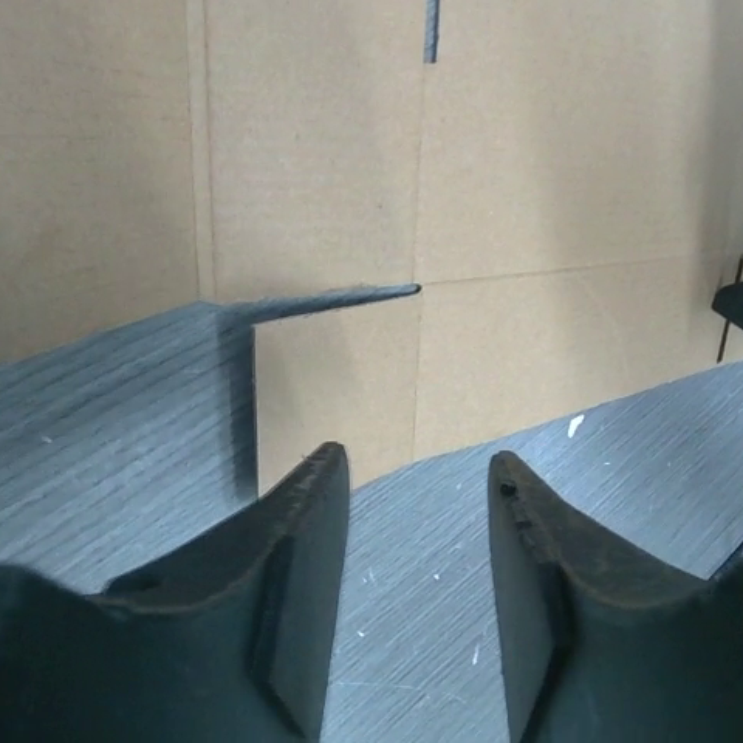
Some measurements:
> distance left right from fingers to the cardboard at (219, 150)?
(a) right: 4 centimeters
(b) left: 4 centimeters
(b)
> How far to go forward till I'm level with the cardboard at (219, 150)?
(a) 10 centimeters
(b) 17 centimeters
(c) 3 centimeters
(d) 5 centimeters
(d)
